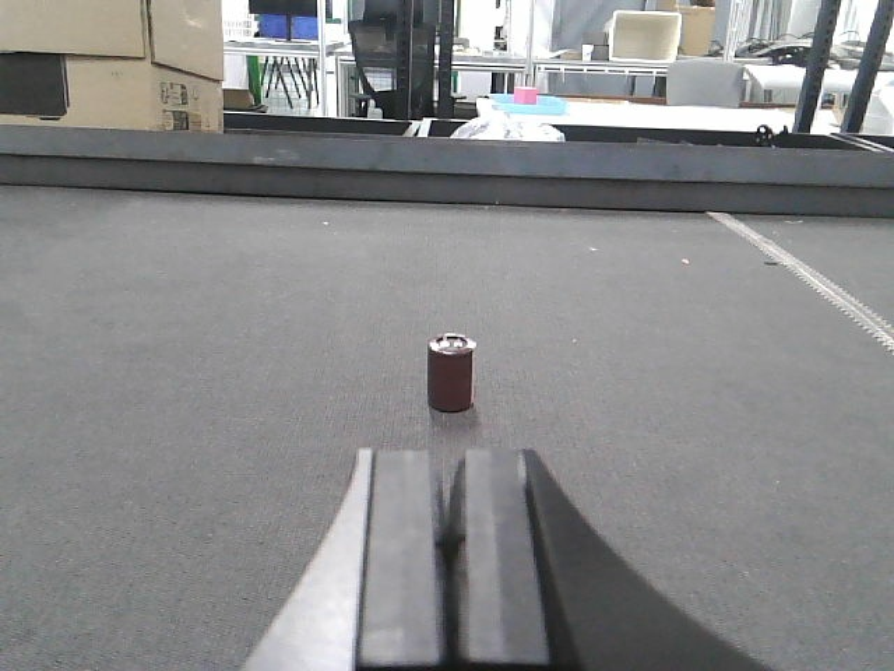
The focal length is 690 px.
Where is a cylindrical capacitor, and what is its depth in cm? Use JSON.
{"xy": [450, 372], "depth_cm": 42.7}
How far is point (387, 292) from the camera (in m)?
0.616
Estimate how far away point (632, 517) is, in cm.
35.1
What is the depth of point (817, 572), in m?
0.321
